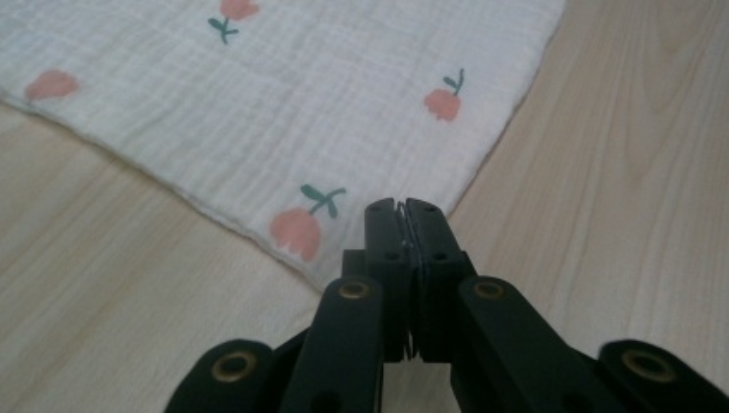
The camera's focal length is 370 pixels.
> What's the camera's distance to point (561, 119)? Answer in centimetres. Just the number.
14.5
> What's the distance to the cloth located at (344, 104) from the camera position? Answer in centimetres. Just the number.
13.7
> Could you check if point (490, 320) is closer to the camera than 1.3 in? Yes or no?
No.
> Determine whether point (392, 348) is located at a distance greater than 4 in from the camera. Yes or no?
No.
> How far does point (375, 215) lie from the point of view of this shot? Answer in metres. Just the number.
0.094
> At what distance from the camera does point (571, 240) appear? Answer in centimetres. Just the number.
12.2
